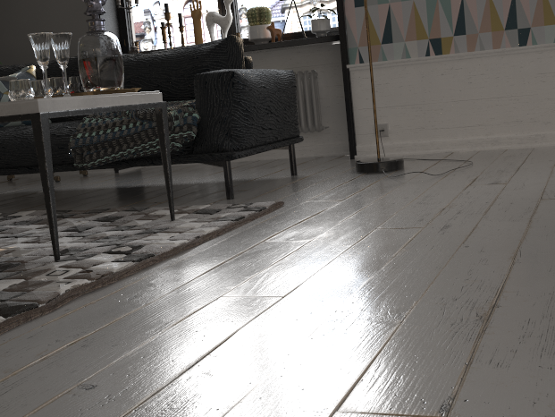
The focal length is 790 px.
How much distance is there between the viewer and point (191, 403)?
1236 mm

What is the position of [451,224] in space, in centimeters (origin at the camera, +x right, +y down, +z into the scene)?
(55, 5, 247)

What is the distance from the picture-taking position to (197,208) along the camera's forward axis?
3.29 meters

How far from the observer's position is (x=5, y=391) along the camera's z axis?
1369mm

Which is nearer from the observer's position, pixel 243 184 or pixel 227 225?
pixel 227 225

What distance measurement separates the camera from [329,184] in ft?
12.4

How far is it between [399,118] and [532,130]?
800mm

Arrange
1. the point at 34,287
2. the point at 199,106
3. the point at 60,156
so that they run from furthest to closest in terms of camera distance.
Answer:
1. the point at 60,156
2. the point at 199,106
3. the point at 34,287

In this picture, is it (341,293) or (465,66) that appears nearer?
(341,293)

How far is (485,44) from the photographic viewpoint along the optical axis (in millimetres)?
4640

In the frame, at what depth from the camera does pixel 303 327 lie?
5.14 feet

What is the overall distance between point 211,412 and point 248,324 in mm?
437

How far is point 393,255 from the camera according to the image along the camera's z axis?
2115 mm

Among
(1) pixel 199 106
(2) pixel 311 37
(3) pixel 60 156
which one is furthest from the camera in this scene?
(2) pixel 311 37

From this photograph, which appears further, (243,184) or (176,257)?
(243,184)

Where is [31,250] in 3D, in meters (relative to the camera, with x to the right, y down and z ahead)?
(-0.81, 0.14, 2.64)

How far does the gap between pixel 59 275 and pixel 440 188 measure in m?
1.72

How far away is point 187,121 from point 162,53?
88cm

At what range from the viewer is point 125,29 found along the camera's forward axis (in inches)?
227

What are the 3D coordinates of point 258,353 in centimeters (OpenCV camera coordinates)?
(-3, 26, 144)

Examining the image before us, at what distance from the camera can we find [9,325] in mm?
1750

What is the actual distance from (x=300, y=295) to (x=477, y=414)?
29.9 inches

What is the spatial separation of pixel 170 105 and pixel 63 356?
2433 millimetres
